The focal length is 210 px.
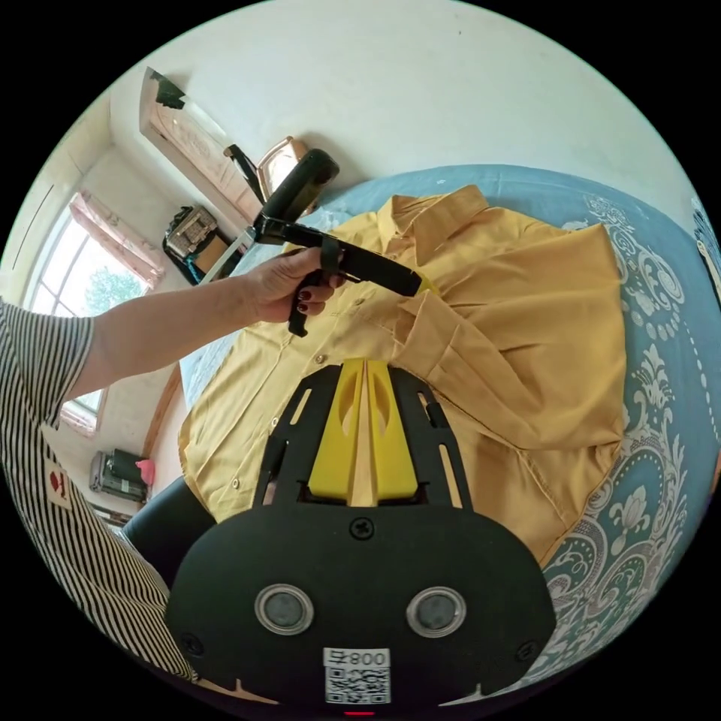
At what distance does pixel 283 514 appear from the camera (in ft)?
0.15

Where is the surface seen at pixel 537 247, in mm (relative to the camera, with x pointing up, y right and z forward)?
(162, 233, 198)

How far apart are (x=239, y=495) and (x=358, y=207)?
76.3cm

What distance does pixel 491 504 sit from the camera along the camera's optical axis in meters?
0.13

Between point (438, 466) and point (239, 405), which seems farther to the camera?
point (239, 405)

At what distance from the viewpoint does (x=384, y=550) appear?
0.04 metres

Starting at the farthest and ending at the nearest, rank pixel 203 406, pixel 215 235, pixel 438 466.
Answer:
pixel 215 235 → pixel 203 406 → pixel 438 466

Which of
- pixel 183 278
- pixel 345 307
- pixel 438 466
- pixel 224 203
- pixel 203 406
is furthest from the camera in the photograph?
pixel 183 278

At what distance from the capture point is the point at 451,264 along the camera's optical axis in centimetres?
26.5

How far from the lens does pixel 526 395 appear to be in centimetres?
15.3

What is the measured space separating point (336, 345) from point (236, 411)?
0.25m

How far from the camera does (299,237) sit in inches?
7.41

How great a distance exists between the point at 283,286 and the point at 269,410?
0.666 feet

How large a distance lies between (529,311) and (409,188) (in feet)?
1.72

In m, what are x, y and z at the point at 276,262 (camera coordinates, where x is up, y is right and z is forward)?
(0.108, -0.090, 0.189)

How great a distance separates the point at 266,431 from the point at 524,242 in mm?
477

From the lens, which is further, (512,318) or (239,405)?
(239,405)

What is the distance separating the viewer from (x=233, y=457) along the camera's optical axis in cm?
31.1

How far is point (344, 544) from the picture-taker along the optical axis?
0.04m

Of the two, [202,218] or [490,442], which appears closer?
[490,442]

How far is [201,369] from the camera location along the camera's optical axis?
0.57m

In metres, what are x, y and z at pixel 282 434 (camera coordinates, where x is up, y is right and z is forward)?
(-0.025, -0.031, 0.075)

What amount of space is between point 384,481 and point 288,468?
3.2 centimetres
